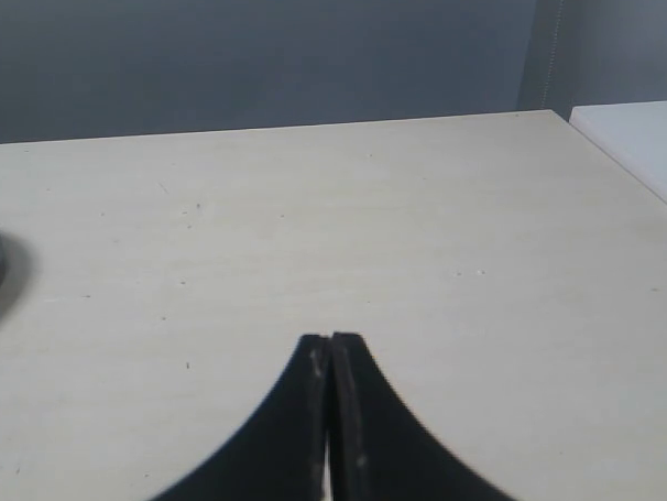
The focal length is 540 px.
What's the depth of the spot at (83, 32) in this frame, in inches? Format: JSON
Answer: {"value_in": 31.7}
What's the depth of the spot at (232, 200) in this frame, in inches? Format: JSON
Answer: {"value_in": 20.7}
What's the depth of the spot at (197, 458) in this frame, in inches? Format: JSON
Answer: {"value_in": 12.1}
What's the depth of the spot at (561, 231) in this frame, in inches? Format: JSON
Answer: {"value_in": 19.1}
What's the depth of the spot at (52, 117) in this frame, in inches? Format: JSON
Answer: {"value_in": 34.3}
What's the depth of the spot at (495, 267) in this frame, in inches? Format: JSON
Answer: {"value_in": 17.6}
